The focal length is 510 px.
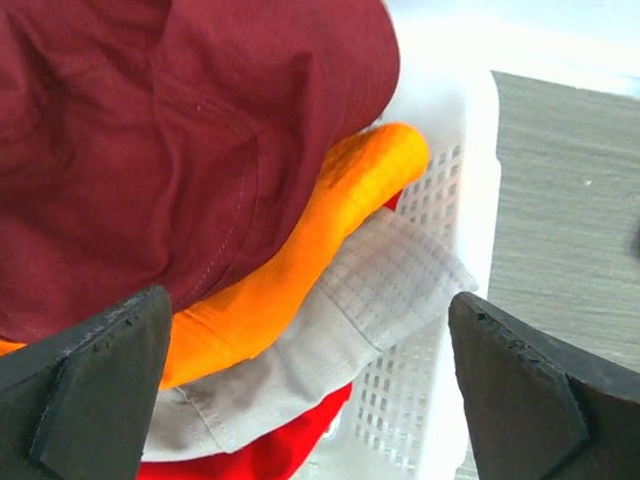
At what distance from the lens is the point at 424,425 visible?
22.8 cm

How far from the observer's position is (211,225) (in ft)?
0.634

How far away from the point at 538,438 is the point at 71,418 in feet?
0.270

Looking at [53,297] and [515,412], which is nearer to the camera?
[515,412]

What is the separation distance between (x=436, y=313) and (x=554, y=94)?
236 mm

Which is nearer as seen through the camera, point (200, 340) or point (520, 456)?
point (520, 456)

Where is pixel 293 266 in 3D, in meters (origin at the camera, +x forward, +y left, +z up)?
(0.223, 0.012, -0.012)

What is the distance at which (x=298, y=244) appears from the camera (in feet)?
0.742

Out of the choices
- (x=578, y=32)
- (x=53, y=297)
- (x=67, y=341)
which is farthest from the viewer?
(x=578, y=32)

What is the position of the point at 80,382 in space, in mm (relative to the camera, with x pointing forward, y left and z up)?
(90, 43, -26)

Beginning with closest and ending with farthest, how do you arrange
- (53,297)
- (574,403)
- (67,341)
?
(574,403) → (67,341) → (53,297)

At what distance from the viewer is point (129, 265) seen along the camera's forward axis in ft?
0.642

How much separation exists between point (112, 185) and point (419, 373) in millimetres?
166

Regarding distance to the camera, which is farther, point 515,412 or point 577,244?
point 577,244

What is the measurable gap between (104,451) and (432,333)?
170mm

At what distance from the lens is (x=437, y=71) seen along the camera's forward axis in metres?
0.259

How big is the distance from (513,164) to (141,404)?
30.9cm

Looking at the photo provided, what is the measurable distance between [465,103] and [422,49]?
35 mm

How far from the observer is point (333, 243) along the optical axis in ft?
0.757

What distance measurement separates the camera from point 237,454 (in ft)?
0.772

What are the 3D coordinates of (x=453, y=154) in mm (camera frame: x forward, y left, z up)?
(260, -69, 44)

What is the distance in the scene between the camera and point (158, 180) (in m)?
0.221

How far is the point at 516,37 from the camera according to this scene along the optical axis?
36.0cm
